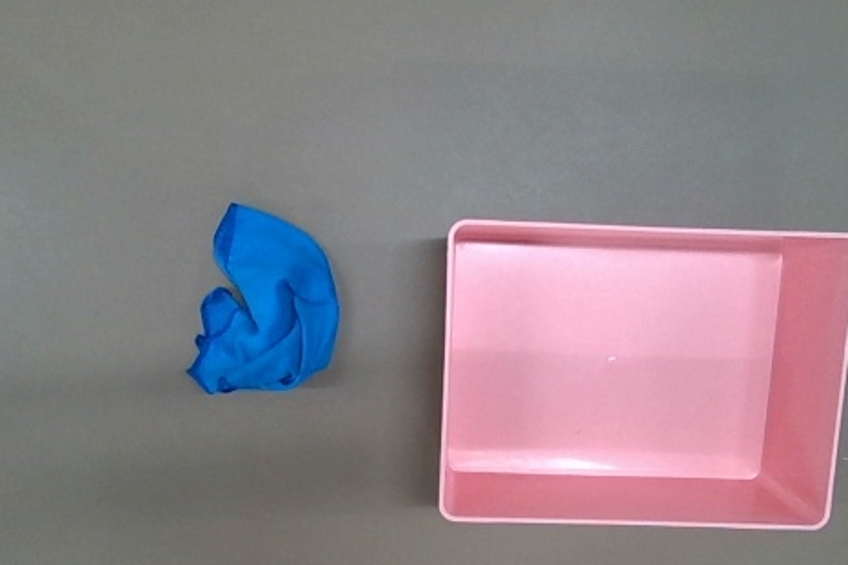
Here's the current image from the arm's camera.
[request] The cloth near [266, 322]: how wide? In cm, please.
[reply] roughly 12.2 cm
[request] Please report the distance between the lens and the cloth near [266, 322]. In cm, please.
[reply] Roughly 60.5 cm.
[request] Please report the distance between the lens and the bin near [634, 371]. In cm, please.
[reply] Estimated at 65.3 cm.
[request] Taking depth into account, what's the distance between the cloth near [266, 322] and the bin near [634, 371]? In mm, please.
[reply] ~338 mm
